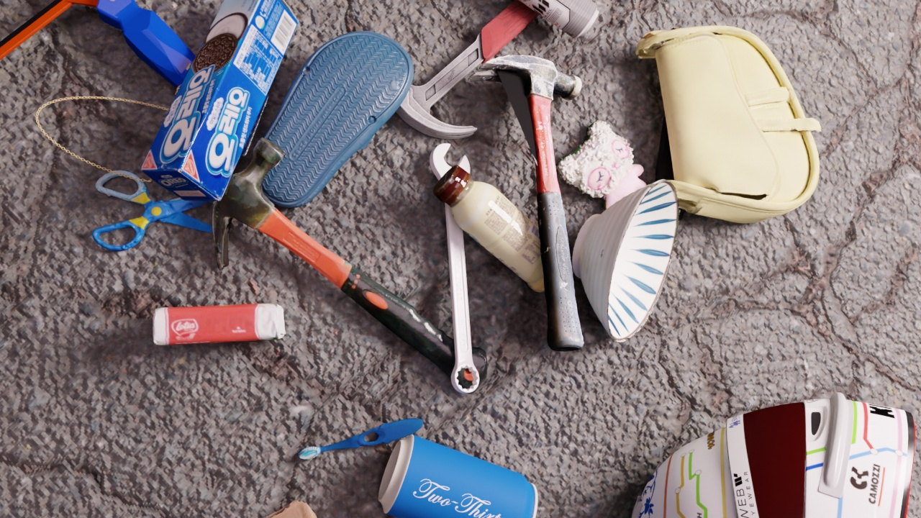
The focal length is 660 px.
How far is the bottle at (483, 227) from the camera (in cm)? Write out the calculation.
Opposite edges: (433, 188), (543, 281)
True span ≈ 15.3 cm
Span in the image = √((543 - 433)² + (281 - 188)²) = 144 px
Depth = focal length · true span / span in the image = 660 · 15.3 / 144 = 70.1 cm
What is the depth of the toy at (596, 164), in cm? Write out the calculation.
Opposite edges: (587, 135), (645, 185)
True span ≈ 8.8 cm
Span in the image = √((645 - 587)² + (185 - 135)²) = 77 px
Depth = focal length · true span / span in the image = 660 · 8.8 / 77 = 75.4 cm
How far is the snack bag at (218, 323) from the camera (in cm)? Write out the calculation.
Opposite edges: (152, 326), (284, 321)
True span ≈ 12.9 cm
Span in the image = √((284 - 152)² + (326 - 321)²) = 132 px
Depth = focal length · true span / span in the image = 660 · 12.9 / 132 = 64.5 cm
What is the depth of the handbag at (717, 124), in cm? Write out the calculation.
Opposite edges: (728, 26), (728, 221)
True span ≈ 22.6 cm
Span in the image = 221 - 26 = 195 px
Depth = focal length · true span / span in the image = 660 · 22.6 / 195 = 76.5 cm
